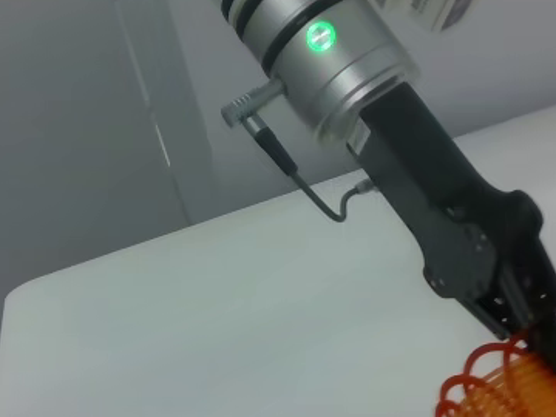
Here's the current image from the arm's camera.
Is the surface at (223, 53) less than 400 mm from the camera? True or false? false
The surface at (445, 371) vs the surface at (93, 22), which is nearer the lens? the surface at (445, 371)
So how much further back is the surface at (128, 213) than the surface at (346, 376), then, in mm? 669 mm
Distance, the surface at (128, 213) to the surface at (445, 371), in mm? 753 mm
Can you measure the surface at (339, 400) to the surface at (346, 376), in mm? 26 mm
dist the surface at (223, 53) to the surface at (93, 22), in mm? 310 mm
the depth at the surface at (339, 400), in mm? 524 mm
